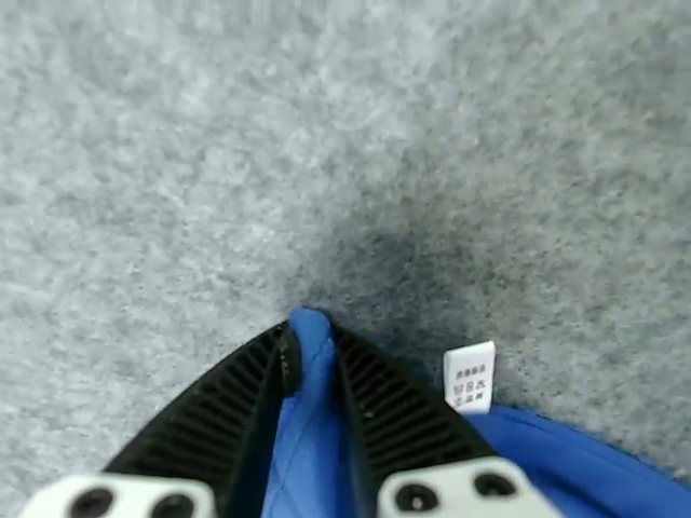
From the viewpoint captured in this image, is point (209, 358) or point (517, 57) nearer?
point (517, 57)

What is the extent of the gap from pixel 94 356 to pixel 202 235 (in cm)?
5.4

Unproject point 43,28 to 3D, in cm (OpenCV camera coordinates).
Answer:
(-5.9, -4.5, 10.0)

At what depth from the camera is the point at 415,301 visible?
0.409 feet

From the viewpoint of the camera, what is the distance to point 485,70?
97mm

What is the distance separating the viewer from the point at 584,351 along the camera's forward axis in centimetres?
12.8

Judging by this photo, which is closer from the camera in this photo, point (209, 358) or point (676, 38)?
point (676, 38)

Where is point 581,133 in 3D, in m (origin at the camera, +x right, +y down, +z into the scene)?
(0.051, -0.024, 0.101)

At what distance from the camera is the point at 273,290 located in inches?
4.98

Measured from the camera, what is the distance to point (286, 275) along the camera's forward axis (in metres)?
0.12

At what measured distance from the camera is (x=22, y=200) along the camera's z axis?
0.12 meters

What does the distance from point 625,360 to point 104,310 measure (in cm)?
13.9

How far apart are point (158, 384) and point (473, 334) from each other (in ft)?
0.30

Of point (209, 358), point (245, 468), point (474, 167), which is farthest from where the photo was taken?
point (209, 358)

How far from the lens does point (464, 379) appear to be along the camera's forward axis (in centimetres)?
13.3

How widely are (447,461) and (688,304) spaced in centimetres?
8.1

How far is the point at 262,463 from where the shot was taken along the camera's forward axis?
3.92 inches

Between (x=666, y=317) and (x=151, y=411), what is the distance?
0.475 feet

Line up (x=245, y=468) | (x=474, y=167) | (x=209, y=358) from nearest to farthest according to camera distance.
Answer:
(x=245, y=468) → (x=474, y=167) → (x=209, y=358)

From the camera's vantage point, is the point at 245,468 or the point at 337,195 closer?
the point at 245,468

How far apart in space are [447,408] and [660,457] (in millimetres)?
94

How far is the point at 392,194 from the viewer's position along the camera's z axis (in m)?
0.11

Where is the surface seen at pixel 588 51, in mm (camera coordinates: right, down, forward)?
(49, -38, 93)
